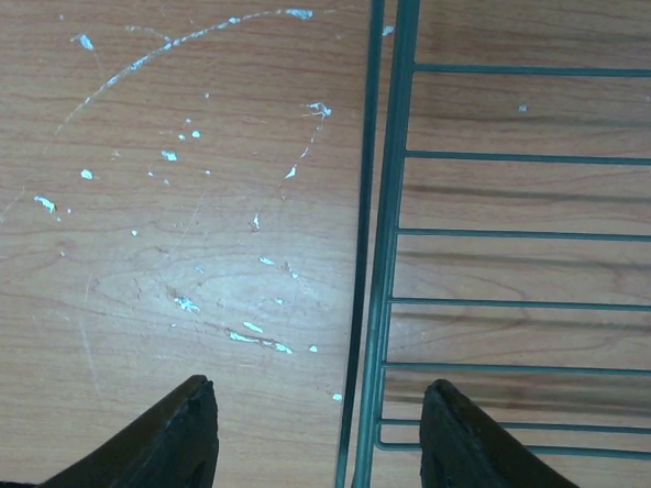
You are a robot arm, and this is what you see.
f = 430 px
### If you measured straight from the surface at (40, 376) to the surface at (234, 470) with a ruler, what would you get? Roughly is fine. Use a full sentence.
A straight line from the surface at (40, 376) to the surface at (234, 470) would be 12 centimeters long.

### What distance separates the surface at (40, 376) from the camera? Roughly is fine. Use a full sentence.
As far as I can tell, the surface at (40, 376) is 23 centimeters from the camera.

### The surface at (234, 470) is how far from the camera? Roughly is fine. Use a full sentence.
Looking through the camera, the surface at (234, 470) is about 24 centimeters away.

